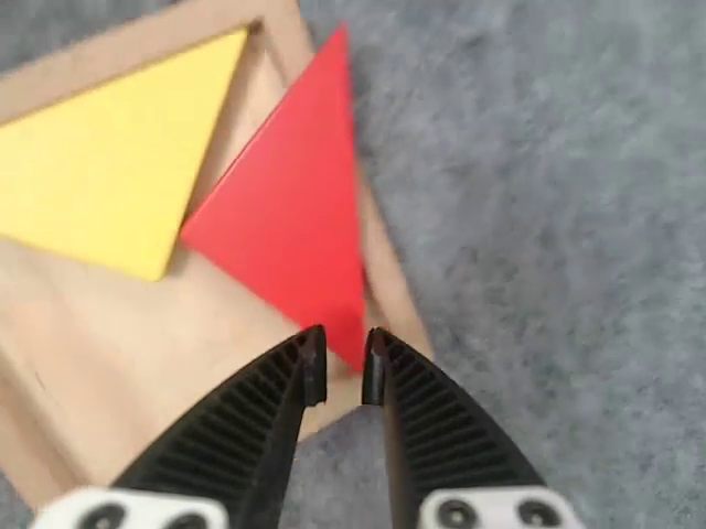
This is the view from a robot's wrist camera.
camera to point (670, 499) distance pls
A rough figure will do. Approx. 22 centimeters
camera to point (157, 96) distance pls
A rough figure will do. Approx. 13 centimeters
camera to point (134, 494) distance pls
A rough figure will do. Approx. 7 centimeters
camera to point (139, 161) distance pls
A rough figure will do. Approx. 13 centimeters
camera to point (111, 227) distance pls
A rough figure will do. Approx. 13 centimeters
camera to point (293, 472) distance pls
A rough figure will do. Approx. 17 centimeters
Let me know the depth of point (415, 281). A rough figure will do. Approx. 17 centimeters
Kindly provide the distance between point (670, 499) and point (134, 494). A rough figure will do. Approx. 23 centimeters
